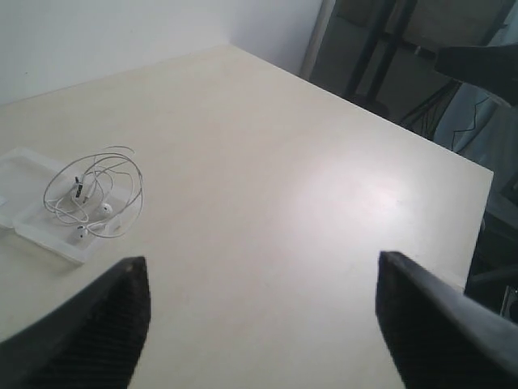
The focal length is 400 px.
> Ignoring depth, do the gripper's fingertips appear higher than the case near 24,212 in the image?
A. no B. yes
A
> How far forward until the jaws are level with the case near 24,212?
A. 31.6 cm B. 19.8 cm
A
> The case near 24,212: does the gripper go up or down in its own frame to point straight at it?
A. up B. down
B
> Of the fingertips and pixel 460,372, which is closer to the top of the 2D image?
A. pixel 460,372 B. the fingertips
B
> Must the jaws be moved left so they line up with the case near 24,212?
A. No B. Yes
B
